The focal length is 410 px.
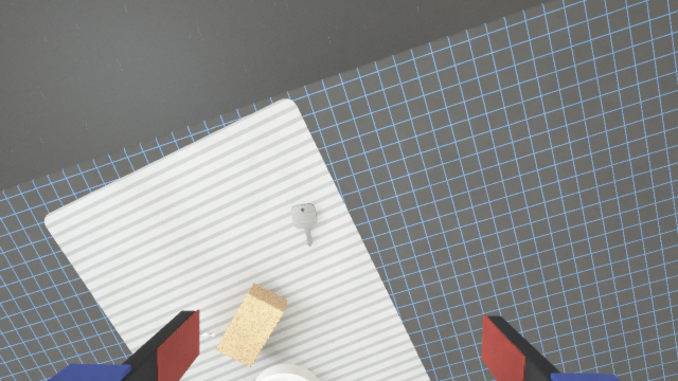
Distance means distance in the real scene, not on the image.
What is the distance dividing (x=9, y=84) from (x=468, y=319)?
1.333 metres

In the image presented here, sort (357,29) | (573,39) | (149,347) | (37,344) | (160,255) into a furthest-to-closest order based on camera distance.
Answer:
(357,29) > (37,344) > (160,255) > (573,39) > (149,347)

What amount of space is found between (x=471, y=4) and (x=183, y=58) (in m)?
0.778

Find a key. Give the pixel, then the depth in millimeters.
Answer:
(304,218), 445 millimeters

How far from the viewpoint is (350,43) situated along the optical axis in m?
1.086

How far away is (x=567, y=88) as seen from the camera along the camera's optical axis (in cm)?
40.9

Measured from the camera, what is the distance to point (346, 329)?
48.3 centimetres

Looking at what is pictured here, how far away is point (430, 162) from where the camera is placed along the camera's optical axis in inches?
16.96

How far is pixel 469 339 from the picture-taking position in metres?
0.484

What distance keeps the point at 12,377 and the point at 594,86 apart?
75.6 centimetres

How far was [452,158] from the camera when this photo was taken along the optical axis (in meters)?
0.429

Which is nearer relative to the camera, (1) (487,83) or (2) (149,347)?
(2) (149,347)

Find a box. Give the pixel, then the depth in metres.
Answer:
[252, 325], 0.454 metres

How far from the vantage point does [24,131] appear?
3.821 feet

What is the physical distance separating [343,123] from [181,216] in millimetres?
207

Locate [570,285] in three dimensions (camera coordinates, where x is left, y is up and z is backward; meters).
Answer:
(-0.264, -0.108, -0.463)

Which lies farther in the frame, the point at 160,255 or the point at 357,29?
the point at 357,29

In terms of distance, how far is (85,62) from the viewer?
1.113 meters

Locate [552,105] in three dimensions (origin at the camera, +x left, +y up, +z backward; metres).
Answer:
(-0.217, 0.087, -0.413)
